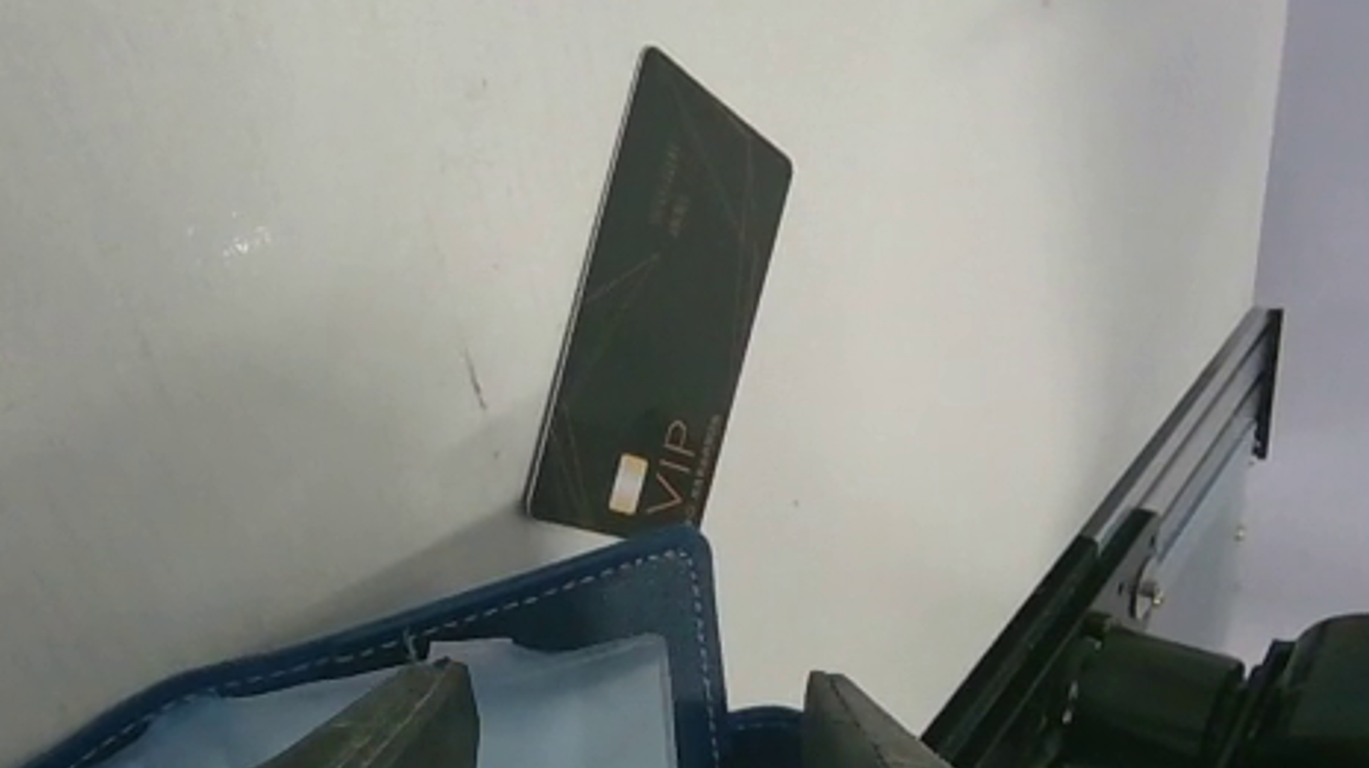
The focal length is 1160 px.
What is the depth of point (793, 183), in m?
0.244
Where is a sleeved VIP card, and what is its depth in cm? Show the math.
Pixel: (678, 254)
Endpoints: (607, 530), (719, 100)
Apparent span = √((719 − 607)² + (530 − 100)²) = 444 px
Actual span ≈ 8.4 cm
Depth = focal length × actual span / apparent span = 1160 × 8.4 / 444 = 21.9 cm
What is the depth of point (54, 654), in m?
0.141
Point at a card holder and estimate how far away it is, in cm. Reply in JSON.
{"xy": [646, 584], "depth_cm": 17.6}
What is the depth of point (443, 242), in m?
0.174
